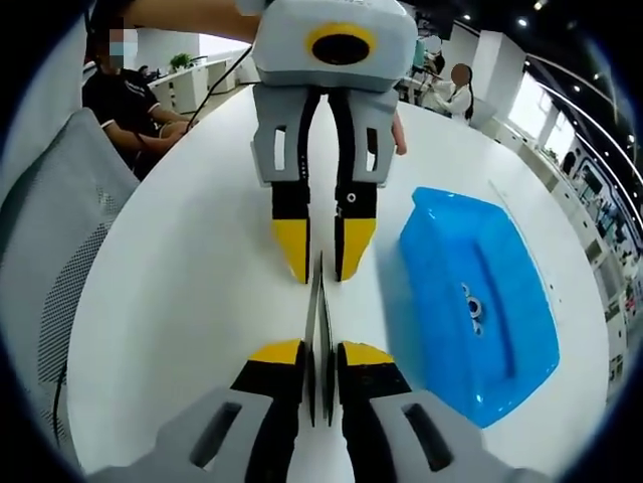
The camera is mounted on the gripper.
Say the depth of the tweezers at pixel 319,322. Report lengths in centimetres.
13.2 cm

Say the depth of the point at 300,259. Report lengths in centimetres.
12.9 cm

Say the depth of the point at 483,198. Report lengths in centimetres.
25.8 cm

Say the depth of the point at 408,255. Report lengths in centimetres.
16.1 cm

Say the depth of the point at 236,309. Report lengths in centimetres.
12.9 cm

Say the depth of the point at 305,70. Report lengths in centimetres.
7.5 cm

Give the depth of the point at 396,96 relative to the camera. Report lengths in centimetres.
9.9 cm

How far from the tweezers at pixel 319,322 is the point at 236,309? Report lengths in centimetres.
5.6 cm

